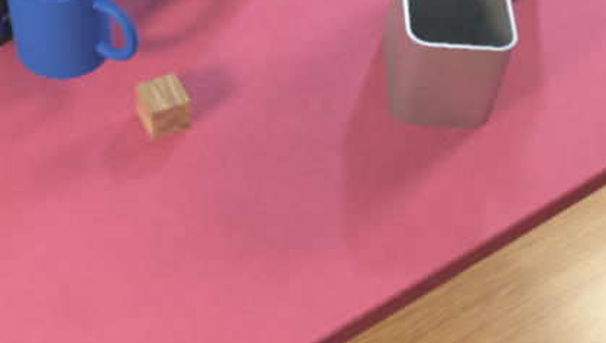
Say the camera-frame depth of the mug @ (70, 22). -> 77.6 centimeters
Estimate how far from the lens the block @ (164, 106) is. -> 77.1 centimeters
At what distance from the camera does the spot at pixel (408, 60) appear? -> 77.5 centimeters
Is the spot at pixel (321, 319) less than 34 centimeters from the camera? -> Nope
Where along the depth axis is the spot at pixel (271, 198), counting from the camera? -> 76.7 centimeters
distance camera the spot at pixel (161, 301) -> 70.4 centimeters
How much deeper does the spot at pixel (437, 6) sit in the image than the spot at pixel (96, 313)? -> 18.3 centimeters
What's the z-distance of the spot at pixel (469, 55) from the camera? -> 76.4 centimeters
